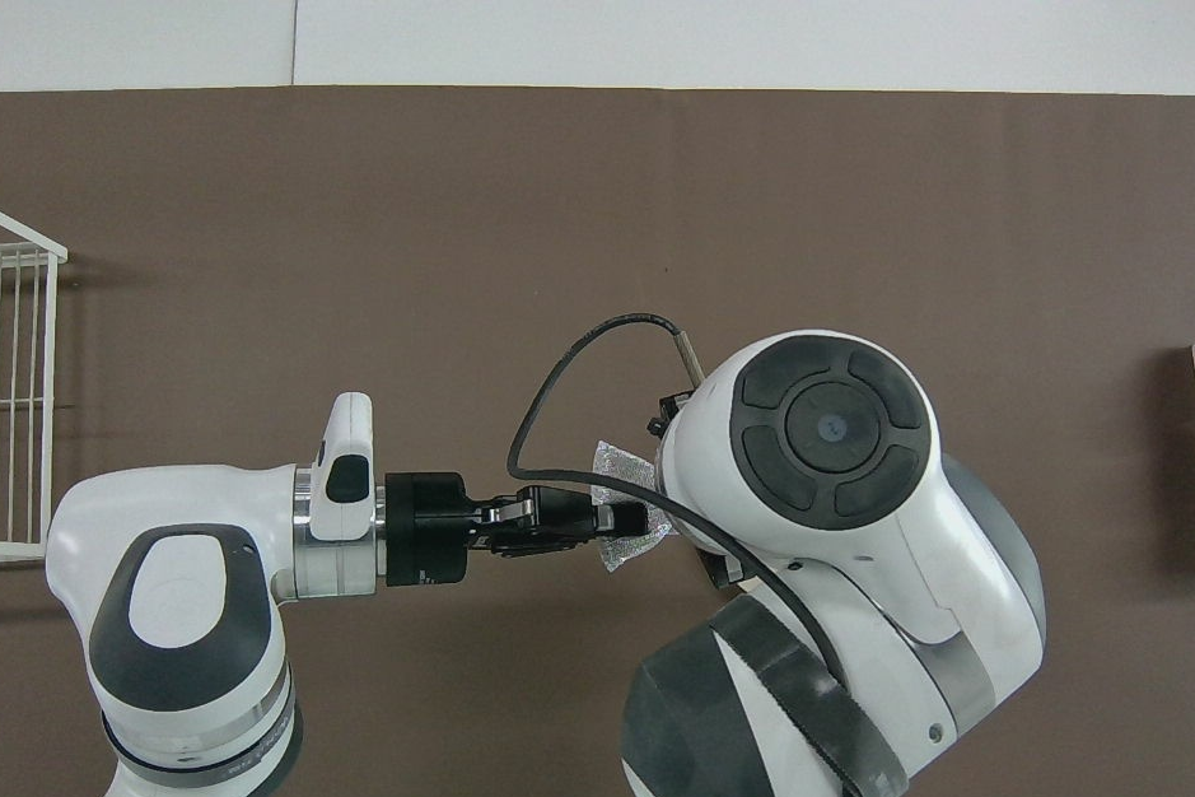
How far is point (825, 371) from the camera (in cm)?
29.7
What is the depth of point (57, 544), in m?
0.48
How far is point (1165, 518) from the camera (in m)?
0.85
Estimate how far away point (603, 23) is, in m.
0.91
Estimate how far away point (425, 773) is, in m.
0.82
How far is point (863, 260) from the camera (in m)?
0.88
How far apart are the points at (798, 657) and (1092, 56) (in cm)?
86.8
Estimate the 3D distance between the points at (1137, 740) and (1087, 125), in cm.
61.2
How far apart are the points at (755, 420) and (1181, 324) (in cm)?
77.0
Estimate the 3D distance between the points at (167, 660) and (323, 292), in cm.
52.6
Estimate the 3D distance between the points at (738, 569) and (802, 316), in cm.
40.2
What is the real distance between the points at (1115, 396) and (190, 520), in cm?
81.7
